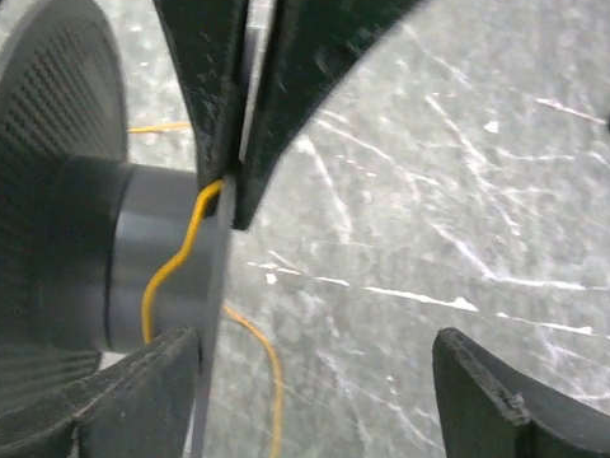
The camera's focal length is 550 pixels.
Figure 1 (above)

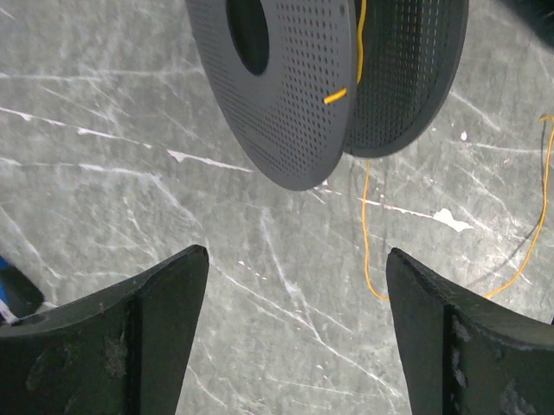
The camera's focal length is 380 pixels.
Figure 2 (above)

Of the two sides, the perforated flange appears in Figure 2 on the right.
